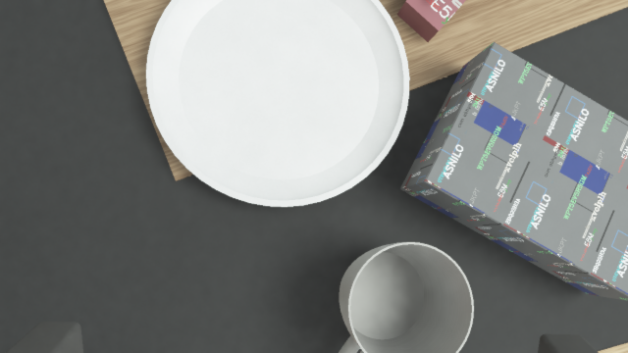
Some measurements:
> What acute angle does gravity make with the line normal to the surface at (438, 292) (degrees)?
82
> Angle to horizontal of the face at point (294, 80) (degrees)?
0
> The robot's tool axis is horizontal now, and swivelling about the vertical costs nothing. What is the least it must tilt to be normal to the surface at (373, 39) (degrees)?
62
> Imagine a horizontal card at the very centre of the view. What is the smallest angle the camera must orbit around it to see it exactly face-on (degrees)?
10
